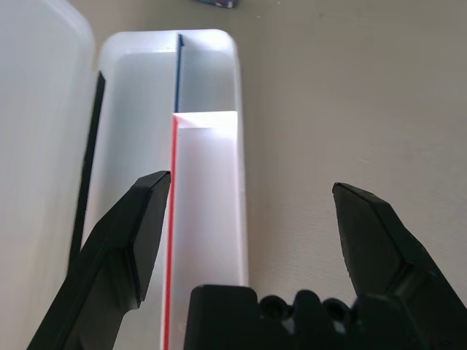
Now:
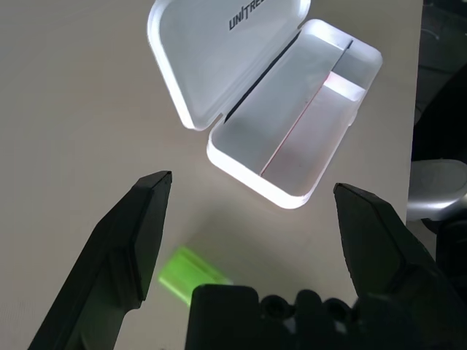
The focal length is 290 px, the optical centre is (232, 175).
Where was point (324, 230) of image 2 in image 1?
out of view
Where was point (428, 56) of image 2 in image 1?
out of view
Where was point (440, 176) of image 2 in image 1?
out of view
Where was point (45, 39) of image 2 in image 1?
out of view
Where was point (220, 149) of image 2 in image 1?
hidden
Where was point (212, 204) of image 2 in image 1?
out of view
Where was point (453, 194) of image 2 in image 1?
out of view
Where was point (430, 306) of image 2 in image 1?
on the gripper
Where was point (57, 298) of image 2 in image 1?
on the gripper
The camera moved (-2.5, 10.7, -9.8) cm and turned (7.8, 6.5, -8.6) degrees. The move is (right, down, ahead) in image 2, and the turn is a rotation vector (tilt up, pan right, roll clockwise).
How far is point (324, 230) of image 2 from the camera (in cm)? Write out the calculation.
Match in image 1: out of view, so can't triangulate
Depth ≈ 20.4 cm
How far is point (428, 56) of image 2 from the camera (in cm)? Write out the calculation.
Match in image 1: out of view, so can't triangulate
Depth ≈ 214.2 cm
